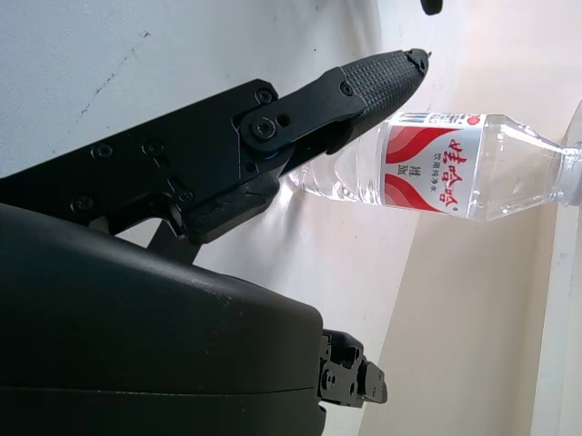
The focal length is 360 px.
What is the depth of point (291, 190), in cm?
26.1
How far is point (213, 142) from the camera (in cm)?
7.7
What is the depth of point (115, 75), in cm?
11.9
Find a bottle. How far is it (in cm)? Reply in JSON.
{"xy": [467, 165], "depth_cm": 17.8}
